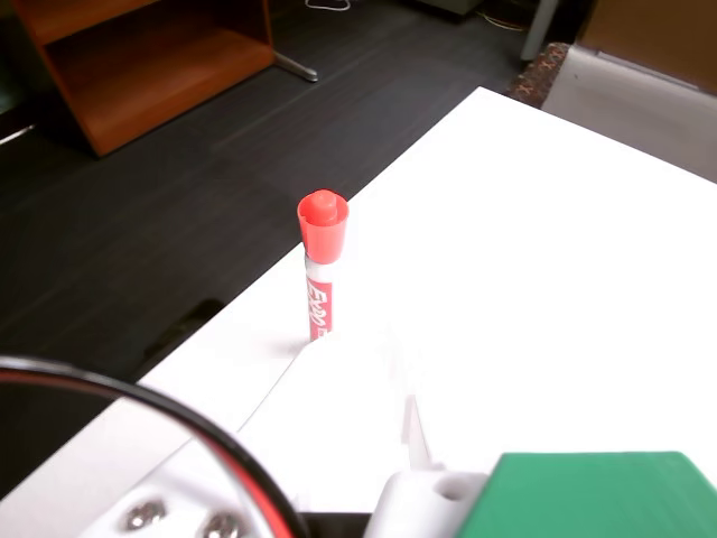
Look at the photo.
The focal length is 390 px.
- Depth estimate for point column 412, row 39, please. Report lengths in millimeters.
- 1681 mm.
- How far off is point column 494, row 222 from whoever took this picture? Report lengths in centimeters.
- 26.5 cm.
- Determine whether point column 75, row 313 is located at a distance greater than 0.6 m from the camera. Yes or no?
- Yes.
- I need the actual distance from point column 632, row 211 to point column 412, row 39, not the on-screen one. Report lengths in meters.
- 1.710 m.
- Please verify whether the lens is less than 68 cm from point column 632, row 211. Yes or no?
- Yes.
